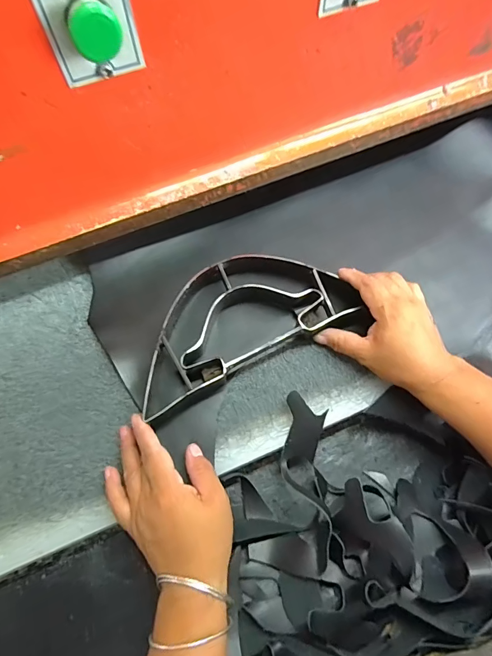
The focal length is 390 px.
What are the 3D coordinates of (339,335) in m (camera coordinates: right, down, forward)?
(0.096, 0.007, 0.400)

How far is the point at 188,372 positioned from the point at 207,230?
203 mm

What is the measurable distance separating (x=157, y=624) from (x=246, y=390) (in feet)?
0.674

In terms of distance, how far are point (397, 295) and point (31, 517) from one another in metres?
0.401

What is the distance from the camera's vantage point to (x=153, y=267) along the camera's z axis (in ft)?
1.498

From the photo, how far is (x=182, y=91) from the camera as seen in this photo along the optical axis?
13.26 inches

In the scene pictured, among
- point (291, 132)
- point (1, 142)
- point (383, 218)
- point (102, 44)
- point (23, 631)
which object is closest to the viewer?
point (102, 44)

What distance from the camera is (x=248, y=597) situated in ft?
1.156

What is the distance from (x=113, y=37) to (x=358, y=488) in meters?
0.397

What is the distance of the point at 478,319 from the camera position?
434 mm

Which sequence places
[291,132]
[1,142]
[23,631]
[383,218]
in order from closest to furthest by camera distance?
[1,142] → [23,631] → [291,132] → [383,218]

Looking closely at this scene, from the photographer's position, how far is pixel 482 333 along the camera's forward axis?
426 mm

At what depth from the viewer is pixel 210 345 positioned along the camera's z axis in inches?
16.46

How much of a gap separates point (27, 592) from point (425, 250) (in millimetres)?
547

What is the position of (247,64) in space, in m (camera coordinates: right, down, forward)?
(0.001, -0.231, 0.343)

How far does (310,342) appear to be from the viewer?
0.423m

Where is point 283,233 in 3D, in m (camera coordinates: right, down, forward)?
(0.050, -0.124, 0.513)

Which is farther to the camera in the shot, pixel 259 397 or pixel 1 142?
pixel 259 397

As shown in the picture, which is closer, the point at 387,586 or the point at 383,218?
the point at 387,586

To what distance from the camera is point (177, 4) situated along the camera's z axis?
0.280m

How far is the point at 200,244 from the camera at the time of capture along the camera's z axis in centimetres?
48.9

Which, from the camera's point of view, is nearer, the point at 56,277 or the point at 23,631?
the point at 23,631

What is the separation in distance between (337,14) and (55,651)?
0.598 m
